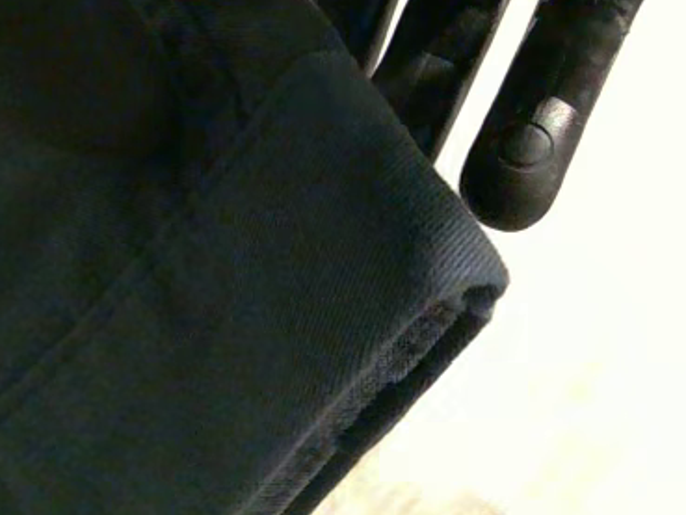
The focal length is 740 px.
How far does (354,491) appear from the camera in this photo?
0.693 m

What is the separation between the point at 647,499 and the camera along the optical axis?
2.225 ft

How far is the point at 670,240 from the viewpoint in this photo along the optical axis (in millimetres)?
752

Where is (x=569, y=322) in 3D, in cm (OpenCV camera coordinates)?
(21.7, 6.2, 72.9)

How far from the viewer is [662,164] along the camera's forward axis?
30.56 inches

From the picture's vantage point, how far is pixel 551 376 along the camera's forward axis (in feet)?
2.346

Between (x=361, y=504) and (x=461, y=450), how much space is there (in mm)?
105

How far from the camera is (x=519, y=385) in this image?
28.09 inches

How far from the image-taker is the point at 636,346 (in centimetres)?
72.2

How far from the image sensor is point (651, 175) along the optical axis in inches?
30.41

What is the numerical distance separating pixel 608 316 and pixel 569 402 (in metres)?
0.093

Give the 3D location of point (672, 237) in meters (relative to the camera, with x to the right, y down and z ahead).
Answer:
(0.325, -0.021, 0.753)

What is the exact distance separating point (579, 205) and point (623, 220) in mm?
45

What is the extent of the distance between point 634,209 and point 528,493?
11.84 inches
